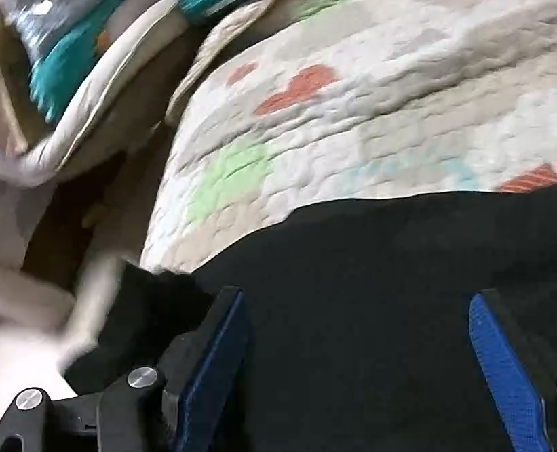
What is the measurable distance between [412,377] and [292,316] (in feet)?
0.266

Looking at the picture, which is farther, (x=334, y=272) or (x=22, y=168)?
(x=22, y=168)

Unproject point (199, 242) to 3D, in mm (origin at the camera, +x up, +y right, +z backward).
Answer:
(-15, -69, -361)

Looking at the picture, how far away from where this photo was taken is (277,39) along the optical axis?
19.41 inches

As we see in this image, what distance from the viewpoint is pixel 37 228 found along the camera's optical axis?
1.149 m

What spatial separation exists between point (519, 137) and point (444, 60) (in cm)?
8.9

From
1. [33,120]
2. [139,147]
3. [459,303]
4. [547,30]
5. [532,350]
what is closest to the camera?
[532,350]

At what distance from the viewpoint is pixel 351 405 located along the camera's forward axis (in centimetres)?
19.1

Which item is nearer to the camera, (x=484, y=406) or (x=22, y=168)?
(x=484, y=406)

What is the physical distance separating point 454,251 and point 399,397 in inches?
3.22

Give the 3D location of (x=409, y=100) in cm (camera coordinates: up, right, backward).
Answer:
(9.9, 10.2, -30.6)

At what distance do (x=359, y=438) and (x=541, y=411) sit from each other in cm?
13.3

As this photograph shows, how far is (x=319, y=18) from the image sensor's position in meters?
0.462

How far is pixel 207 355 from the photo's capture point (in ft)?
0.306

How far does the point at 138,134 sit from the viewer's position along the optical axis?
27.68 inches

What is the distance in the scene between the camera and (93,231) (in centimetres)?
129.8

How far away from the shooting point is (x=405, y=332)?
0.196m

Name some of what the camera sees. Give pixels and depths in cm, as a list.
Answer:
- beige quilted bedspread (433, 85): 29.1 cm
- pants (433, 261): 21.1 cm
